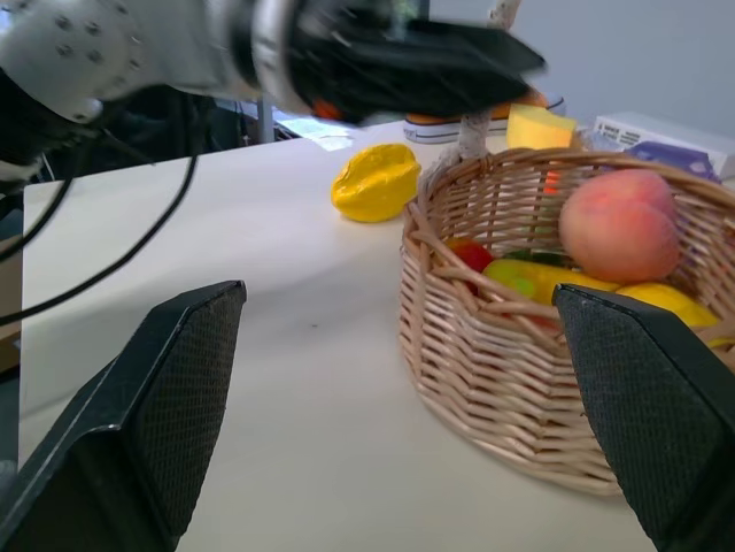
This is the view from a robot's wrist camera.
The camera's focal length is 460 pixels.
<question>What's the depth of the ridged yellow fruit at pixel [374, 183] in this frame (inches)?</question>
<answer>Approximately 17.1in</answer>
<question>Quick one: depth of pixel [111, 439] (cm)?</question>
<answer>Approximately 5.6cm</answer>
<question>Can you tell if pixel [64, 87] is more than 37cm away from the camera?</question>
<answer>No</answer>
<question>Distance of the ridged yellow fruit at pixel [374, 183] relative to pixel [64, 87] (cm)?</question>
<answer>Approximately 27.2cm</answer>
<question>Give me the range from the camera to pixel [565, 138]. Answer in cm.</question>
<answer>Approximately 58.4cm</answer>
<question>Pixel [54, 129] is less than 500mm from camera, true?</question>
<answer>Yes</answer>
